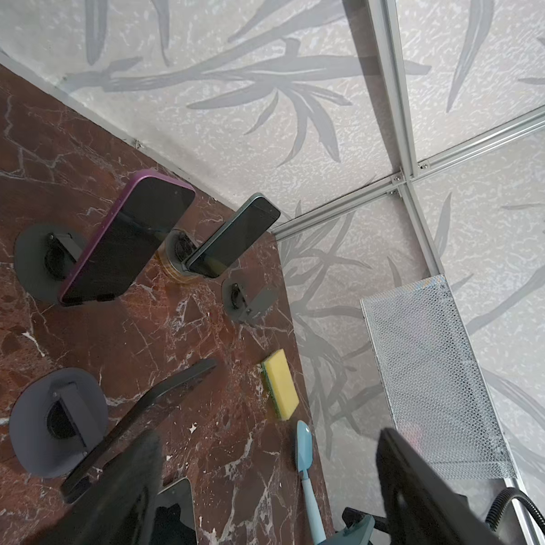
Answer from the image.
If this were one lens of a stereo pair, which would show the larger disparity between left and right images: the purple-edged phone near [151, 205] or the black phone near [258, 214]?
the purple-edged phone
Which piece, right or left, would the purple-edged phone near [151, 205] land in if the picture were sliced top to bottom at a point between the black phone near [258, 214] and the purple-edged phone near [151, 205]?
left
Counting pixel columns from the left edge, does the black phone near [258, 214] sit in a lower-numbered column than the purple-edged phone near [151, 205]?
no
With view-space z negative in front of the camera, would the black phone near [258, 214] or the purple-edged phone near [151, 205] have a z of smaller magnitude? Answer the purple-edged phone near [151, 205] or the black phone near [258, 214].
the purple-edged phone
